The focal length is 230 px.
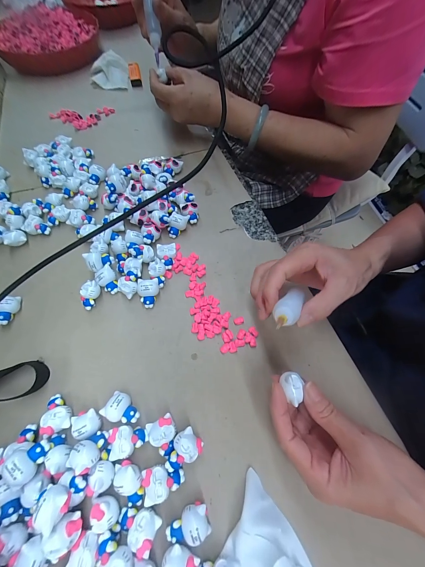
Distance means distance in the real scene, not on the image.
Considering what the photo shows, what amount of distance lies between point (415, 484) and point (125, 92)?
0.724 meters

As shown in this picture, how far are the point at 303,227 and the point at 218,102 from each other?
14.88 inches

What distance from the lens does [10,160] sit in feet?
1.288

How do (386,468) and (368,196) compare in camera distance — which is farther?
(368,196)

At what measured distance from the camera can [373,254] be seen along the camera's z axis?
0.830 ft

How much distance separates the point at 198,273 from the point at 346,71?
12.39 inches

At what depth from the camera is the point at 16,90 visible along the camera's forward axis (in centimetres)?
50.8

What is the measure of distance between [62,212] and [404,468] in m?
0.451

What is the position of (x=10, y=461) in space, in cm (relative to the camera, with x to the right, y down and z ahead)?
(-16.6, 14.6, 19.3)

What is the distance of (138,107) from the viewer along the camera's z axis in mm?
476

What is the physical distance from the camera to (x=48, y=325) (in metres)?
0.282

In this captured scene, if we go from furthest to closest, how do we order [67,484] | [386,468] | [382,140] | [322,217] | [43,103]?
[322,217] > [43,103] > [382,140] > [67,484] > [386,468]

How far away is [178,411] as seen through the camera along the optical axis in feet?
0.791

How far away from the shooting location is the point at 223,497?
213 millimetres

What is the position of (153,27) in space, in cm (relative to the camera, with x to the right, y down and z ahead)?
(-9.3, -40.0, 36.6)

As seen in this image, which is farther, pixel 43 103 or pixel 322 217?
pixel 322 217

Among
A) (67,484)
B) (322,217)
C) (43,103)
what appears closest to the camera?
(67,484)

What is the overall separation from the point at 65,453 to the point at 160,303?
166 millimetres

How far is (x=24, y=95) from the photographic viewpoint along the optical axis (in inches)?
19.72

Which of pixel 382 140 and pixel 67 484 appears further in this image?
pixel 382 140

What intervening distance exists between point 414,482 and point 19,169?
1.994 feet

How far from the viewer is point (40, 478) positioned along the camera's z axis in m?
0.200

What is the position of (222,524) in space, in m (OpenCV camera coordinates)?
(0.008, 0.209, 0.204)
